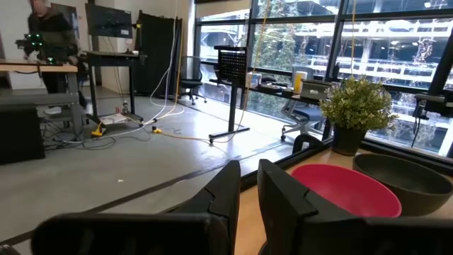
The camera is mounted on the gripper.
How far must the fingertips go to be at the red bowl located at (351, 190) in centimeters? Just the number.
35.6
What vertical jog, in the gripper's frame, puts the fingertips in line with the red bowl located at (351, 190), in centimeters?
17.5 down
